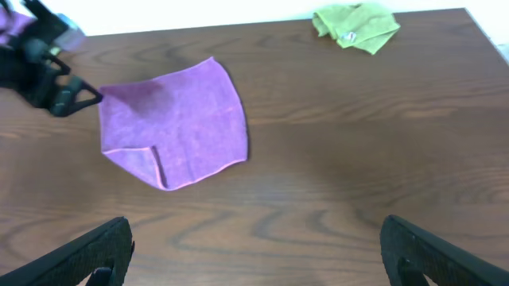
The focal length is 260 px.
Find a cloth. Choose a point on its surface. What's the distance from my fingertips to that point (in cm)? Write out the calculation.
Where the fingertips would meet: pixel (251, 236), depth ≈ 9.5 cm
Cloth: pixel (173, 132), depth ≈ 53.8 cm
Forward = object depth − fingertip depth = 53.8 − 9.5 = 44.3 cm
Right of the fingertips ≈ -16.3 cm
Down from the fingertips ≈ -5.4 cm
Total distance = √(forward² + right² + down²) = √(44.3² + (-16.3)² + (-5.4)²) = 47.5 cm
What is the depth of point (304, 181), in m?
0.463
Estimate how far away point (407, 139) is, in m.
0.491
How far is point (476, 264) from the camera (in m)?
0.060
